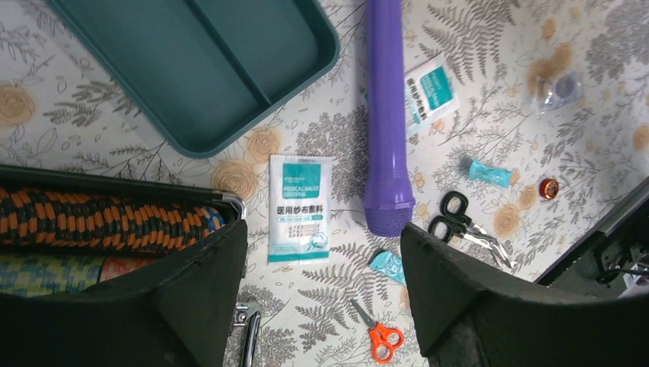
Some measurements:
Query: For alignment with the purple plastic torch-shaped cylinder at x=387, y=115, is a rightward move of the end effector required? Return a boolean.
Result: true
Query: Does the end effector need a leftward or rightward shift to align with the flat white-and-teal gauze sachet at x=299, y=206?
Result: For the flat white-and-teal gauze sachet at x=299, y=206, it's left.
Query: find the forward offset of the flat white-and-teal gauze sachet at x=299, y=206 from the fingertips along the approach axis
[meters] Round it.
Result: The flat white-and-teal gauze sachet at x=299, y=206: 0.10 meters.
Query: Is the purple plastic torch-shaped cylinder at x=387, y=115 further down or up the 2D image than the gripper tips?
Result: In the 2D image, the purple plastic torch-shaped cylinder at x=387, y=115 appears further up.
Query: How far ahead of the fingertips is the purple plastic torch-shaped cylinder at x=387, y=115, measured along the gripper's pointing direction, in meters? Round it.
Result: Something like 0.15 meters.
